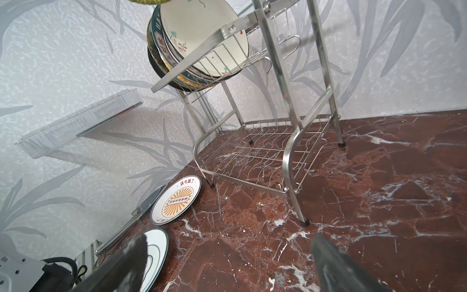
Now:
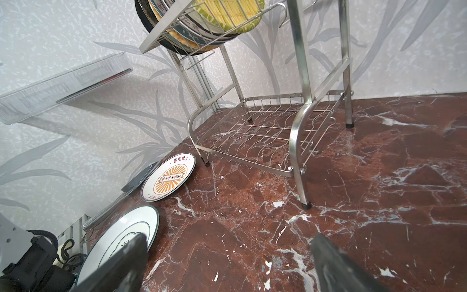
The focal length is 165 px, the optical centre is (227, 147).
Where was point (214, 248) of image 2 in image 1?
[221, 268]
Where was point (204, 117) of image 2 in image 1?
[208, 139]
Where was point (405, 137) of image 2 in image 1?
[391, 155]
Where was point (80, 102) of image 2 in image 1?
[96, 133]
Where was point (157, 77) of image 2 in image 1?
[164, 106]
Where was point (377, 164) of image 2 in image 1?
[367, 181]
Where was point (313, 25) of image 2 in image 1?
[301, 57]
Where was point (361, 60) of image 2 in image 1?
[347, 85]
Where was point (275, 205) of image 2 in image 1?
[276, 223]
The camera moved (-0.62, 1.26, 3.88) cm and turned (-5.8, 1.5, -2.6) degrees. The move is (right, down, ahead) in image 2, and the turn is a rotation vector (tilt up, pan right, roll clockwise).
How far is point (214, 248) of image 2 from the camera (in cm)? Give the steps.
Match in image 1: (221, 268)
Lens distortion: small, but non-square pixels can throw off triangulation
Depth ≈ 30.5 cm
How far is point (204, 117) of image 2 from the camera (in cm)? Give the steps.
Match in image 1: (208, 139)
Lens distortion: small
Corrected for the turn = (208, 139) rotated by (5.8, -1.5, 2.6) degrees = (204, 121)
Disparity in y = 121 − 117 = 4 px, too small to triangulate
Depth ≈ 92.6 cm
